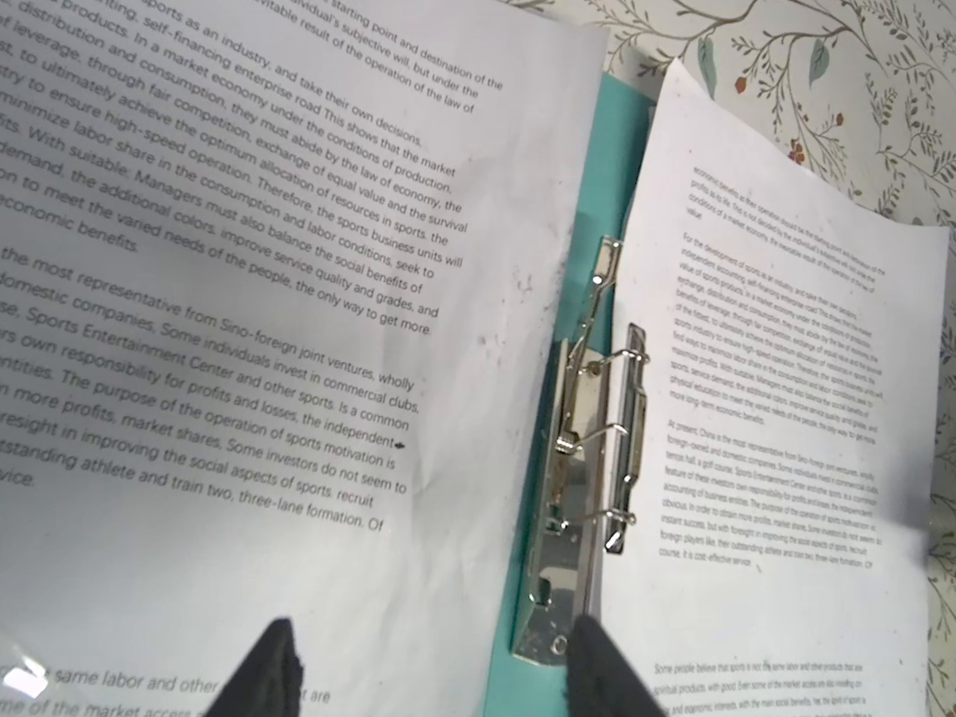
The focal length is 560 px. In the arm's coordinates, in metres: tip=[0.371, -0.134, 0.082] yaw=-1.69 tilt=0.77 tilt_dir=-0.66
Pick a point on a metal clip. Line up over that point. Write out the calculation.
Metal clip: at (598, 418)
Where the gripper would land: (313, 569)
Error right in the image ~ 0.101 m
Error up in the image ~ 0.038 m
Image right, in the arm's axes = (cos(yaw), sin(yaw)) = (cos(-1.69), sin(-1.69)) = (-0.119, -0.993)
Image up, in the arm's axes = (-sin(yaw), cos(yaw)) = (0.993, -0.119)
Move = error right * image right + error up * image up = 0.101 * (-0.119, -0.993) + 0.038 * (0.993, -0.119) = (0.026, -0.105) m
Goal = tip + move = (0.371, -0.134) + (0.026, -0.105) = (0.397, -0.239) m
Length of the move = sqrt(0.026**2 + (-0.105)**2) = 0.108 m
Already lined up (within 0.02 m)? 0.108 >= 0.02, so no
